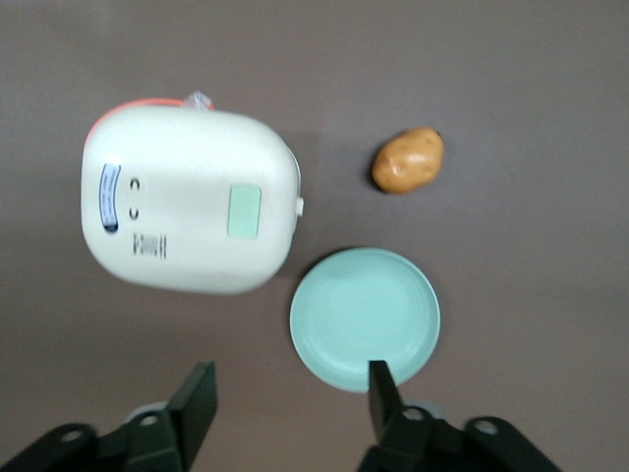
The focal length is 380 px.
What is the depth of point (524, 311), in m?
0.517
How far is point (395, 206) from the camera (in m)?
0.500
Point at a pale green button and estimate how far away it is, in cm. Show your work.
Pixel: (243, 220)
Edge pixels: (242, 237), (246, 185)
Apparent size = sqrt((246 - 242)**2 + (237 - 185)**2) = 52 px
Physical size ~ 4.4 cm
Distance = focal length * physical size / apparent size = 380 * 4.4 / 52 = 32.2 cm
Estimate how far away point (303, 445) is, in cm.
55.3
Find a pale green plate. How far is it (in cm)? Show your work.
Pixel: (366, 305)
Edge pixels: (291, 334), (437, 303)
Apparent size = sqrt((437 - 291)**2 + (334 - 303)**2) = 149 px
Physical size ~ 19.9 cm
Distance = focal length * physical size / apparent size = 380 * 19.9 / 149 = 50.8 cm
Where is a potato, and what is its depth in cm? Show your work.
Pixel: (407, 164)
Edge pixels: (373, 179), (444, 144)
Apparent size = sqrt((444 - 373)**2 + (179 - 144)**2) = 79 px
Physical size ~ 9.1 cm
Distance = focal length * physical size / apparent size = 380 * 9.1 / 79 = 43.8 cm
